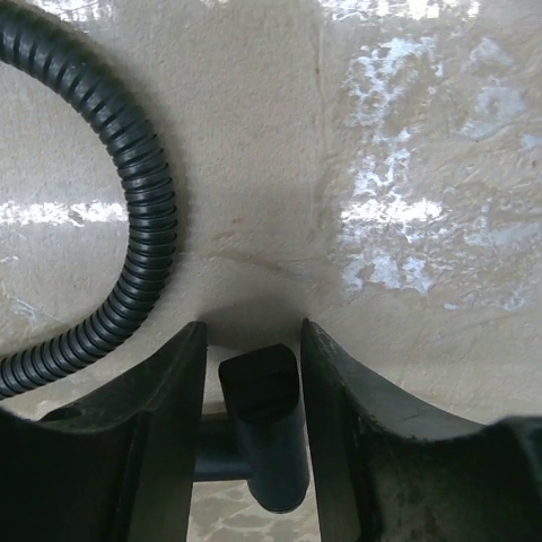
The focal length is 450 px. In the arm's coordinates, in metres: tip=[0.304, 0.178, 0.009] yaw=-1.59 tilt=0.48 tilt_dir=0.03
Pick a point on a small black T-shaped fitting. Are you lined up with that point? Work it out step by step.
Small black T-shaped fitting: pixel (264, 418)
Where the gripper would land: (252, 330)
Offset right in the image ~ 0.004 m
Offset up in the image ~ -0.018 m
Image right, in the arm's axes = (cos(yaw), sin(yaw)) = (cos(-1.59), sin(-1.59)) = (-0.019, -1.000)
Image up, in the arm's axes = (-sin(yaw), cos(yaw)) = (1.000, -0.019)
Move = offset right * image right + offset up * image up = 0.004 * (-0.019, -1.000) + (-0.018) * (1.000, -0.019) = (-0.018, -0.004) m
New position = tip + move = (0.304, 0.178) + (-0.018, -0.004) = (0.286, 0.174) m
Length of the move = sqrt((-0.018)**2 + (-0.004)**2) = 0.018 m
Lined up (within 0.02 m)? 0.018 < 0.02, so yes
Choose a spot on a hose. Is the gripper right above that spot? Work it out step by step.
Hose: pixel (140, 226)
Where the gripper would land: (252, 330)
Offset right in the image ~ -0.031 m
Offset up in the image ~ 0.039 m
Image right, in the arm's axes = (cos(yaw), sin(yaw)) = (cos(-1.59), sin(-1.59)) = (-0.019, -1.000)
Image up, in the arm's axes = (-sin(yaw), cos(yaw)) = (1.000, -0.019)
Move = offset right * image right + offset up * image up = -0.031 * (-0.019, -1.000) + 0.039 * (1.000, -0.019) = (0.040, 0.030) m
New position = tip + move = (0.304, 0.178) + (0.040, 0.030) = (0.344, 0.208) m
Length of the move = sqrt(0.040**2 + 0.030**2) = 0.050 m
Lined up (within 0.02 m)? 0.050 >= 0.02, so no
